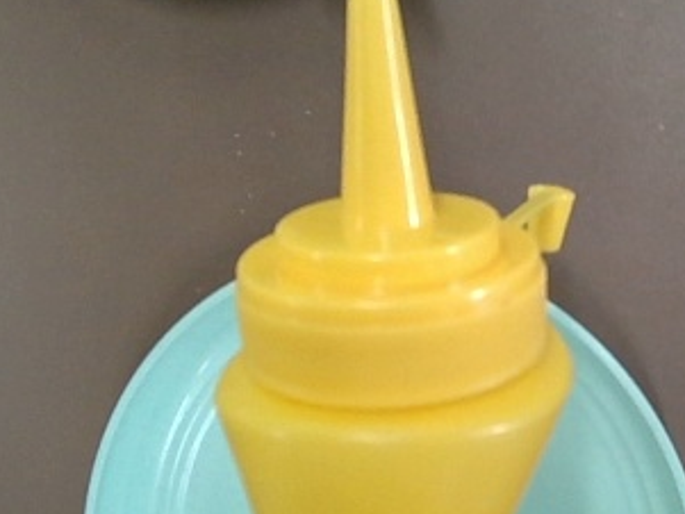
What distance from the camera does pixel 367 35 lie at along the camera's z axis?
0.328 ft

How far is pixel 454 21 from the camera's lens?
290 millimetres

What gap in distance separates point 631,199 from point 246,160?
0.133 meters

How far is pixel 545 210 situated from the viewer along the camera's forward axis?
245mm

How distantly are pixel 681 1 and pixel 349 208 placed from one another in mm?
203

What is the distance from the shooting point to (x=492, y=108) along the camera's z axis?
0.927ft

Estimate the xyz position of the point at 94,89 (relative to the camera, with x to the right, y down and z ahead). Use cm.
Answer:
(-8.8, -6.1, 34.2)

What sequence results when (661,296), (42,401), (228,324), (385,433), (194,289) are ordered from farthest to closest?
(42,401), (194,289), (228,324), (661,296), (385,433)

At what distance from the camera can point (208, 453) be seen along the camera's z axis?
0.304 meters

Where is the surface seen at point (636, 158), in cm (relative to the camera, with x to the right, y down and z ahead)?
(9.0, -3.1, 26.3)

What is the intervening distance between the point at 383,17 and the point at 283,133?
0.213 meters

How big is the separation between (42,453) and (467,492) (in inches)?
10.92

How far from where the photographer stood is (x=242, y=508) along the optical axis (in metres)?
0.301

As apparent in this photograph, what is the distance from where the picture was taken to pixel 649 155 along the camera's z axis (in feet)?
0.859

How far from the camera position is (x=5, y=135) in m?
0.356

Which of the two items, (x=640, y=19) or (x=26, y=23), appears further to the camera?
(x=26, y=23)

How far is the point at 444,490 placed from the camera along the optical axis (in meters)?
0.096

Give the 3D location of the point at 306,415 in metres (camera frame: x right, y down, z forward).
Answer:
(-0.004, 0.017, 0.098)

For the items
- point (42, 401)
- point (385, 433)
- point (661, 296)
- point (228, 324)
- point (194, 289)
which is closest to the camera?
point (385, 433)

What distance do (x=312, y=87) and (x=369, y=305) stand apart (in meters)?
0.223

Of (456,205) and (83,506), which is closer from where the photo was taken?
(456,205)

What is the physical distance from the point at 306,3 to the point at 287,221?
0.716ft
